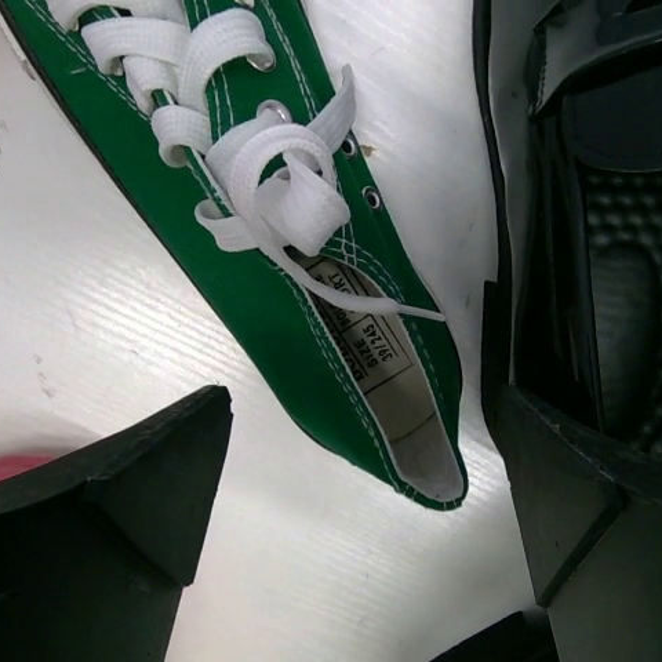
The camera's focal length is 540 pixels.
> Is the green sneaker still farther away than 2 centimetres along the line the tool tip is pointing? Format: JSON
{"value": true}
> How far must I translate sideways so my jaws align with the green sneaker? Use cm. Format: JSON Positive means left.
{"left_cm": 3.5}
